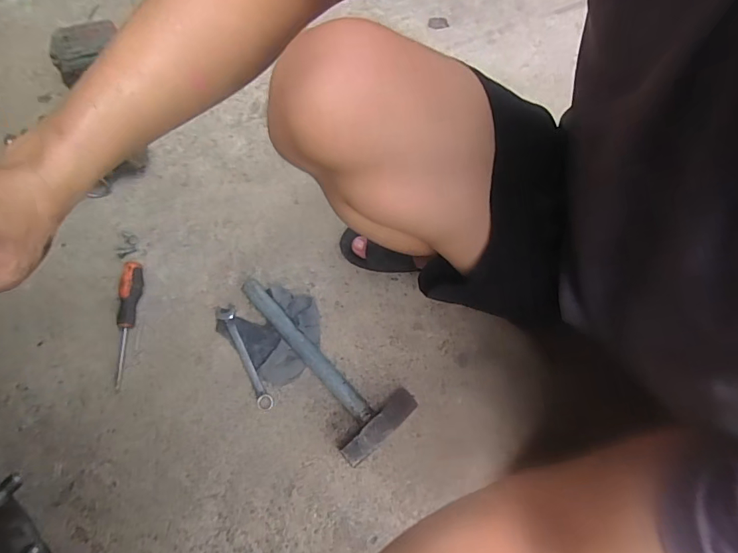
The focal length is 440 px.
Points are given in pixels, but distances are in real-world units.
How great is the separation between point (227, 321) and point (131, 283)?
0.153 meters

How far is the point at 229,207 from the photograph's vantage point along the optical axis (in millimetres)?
742

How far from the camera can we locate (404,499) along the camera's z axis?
56.9 centimetres

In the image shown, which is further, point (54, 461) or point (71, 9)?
point (71, 9)

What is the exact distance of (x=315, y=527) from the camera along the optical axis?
56.1 centimetres

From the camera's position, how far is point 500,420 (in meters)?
0.596

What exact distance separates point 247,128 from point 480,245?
56.7 cm

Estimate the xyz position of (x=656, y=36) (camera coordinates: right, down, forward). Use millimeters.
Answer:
(124, -104, 191)

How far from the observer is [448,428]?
1.967ft

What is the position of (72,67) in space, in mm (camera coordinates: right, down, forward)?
(-500, -353, 744)

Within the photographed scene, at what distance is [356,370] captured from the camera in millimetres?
631

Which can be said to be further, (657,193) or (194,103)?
(194,103)

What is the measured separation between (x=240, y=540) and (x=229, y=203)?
498 millimetres

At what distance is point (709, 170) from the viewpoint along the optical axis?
19.0 centimetres

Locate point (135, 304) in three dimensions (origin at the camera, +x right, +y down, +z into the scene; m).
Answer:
(-0.356, 0.043, 0.670)

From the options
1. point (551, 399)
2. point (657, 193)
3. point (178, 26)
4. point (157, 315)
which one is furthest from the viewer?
point (157, 315)

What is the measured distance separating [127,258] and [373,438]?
0.477m

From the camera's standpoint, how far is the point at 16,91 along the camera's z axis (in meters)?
0.828

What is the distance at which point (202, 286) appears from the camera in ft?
2.260

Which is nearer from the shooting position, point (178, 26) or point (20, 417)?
point (178, 26)

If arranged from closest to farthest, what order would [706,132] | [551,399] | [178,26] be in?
[706,132] → [178,26] → [551,399]

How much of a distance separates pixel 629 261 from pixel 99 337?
692 mm

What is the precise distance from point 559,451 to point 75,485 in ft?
2.105
